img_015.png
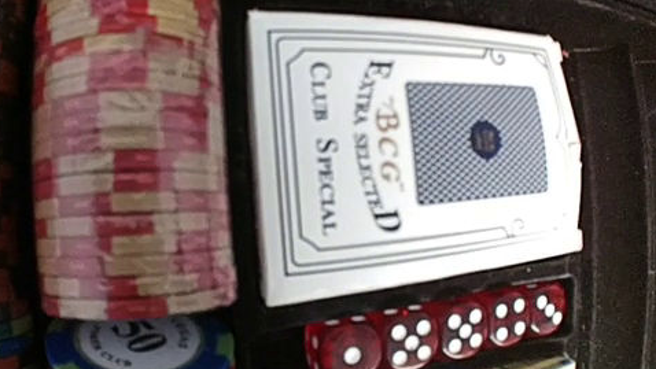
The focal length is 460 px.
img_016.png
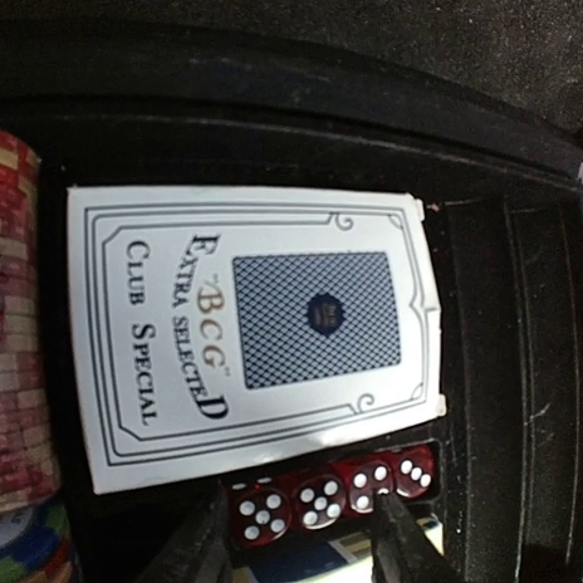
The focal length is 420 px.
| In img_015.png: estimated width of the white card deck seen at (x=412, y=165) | 6.2 centimetres |
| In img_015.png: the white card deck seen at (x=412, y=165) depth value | 10.2 centimetres |
